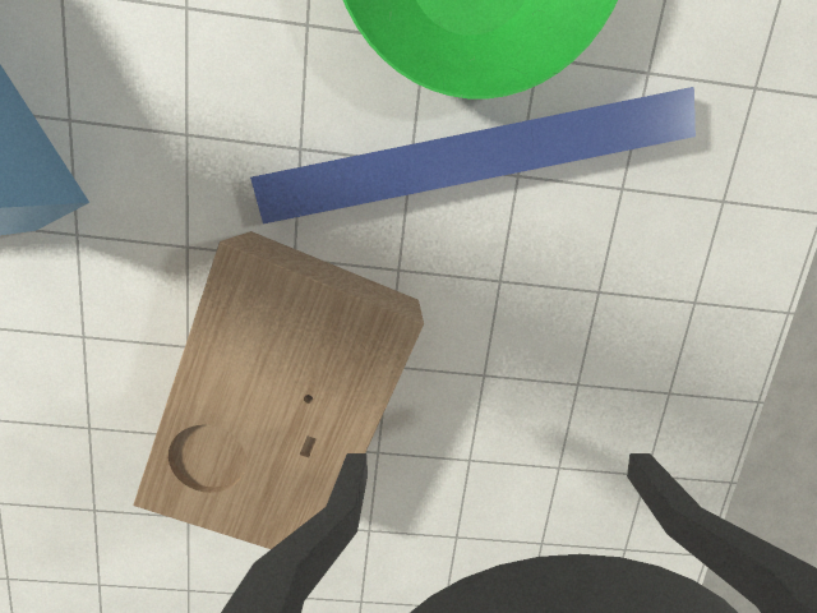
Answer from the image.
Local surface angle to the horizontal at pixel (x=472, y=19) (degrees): 0
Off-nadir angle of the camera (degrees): 15
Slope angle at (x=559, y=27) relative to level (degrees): 41
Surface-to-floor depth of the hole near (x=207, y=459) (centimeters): 0.4
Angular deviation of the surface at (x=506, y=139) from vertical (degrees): 90
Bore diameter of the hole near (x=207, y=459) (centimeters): 3.5
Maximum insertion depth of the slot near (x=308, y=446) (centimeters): 0.4
